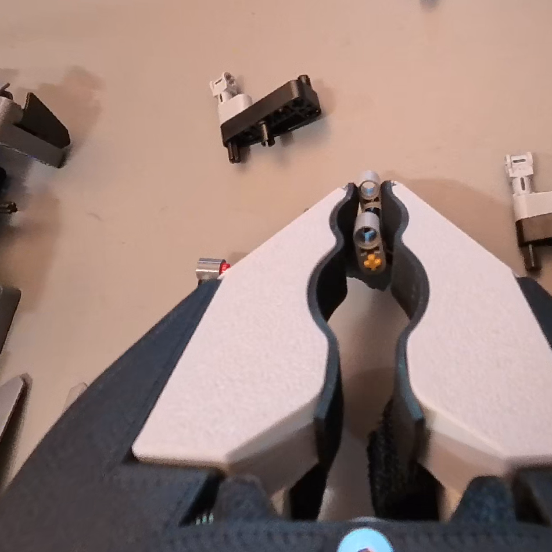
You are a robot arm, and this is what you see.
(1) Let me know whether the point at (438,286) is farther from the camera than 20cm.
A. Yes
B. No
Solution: B.
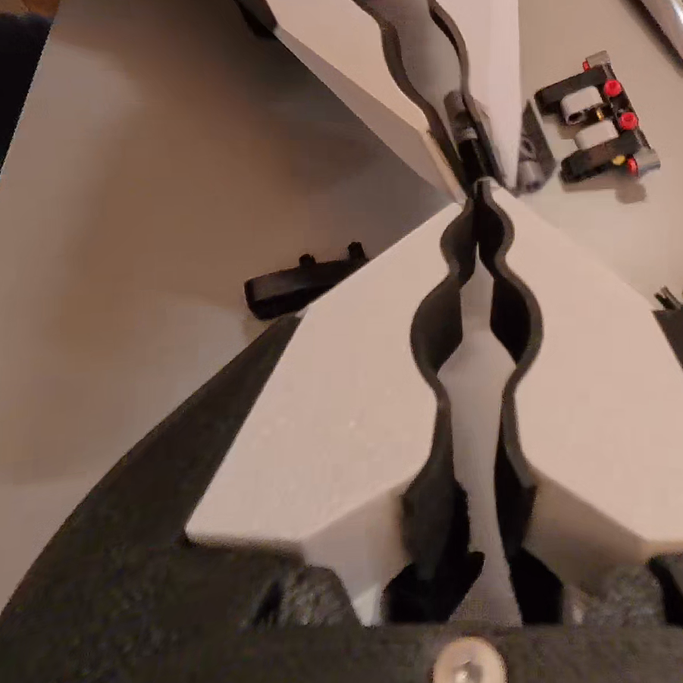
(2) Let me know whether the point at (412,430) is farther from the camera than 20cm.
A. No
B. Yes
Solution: A.
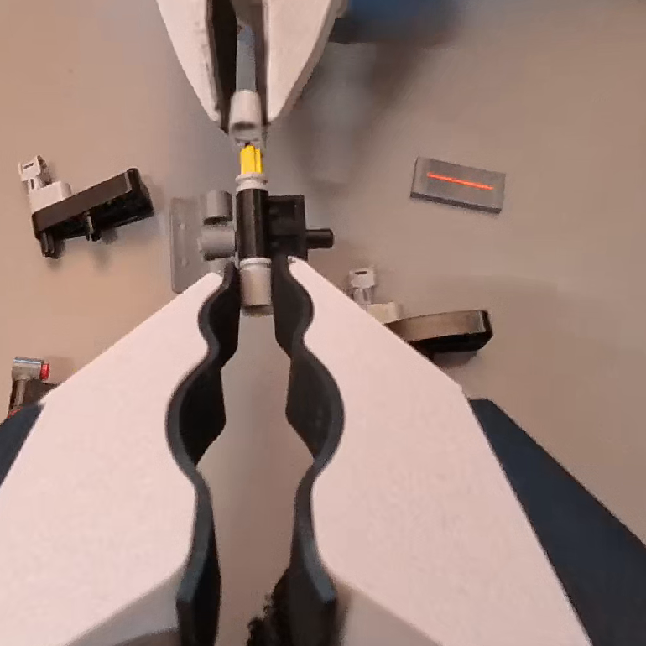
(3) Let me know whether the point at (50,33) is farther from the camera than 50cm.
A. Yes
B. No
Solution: B.
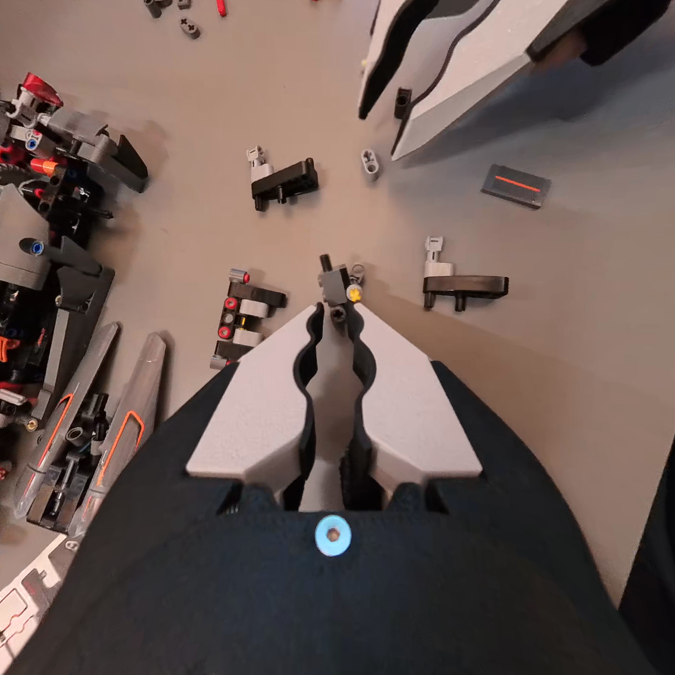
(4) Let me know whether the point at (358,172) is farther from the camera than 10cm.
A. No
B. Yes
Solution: B.
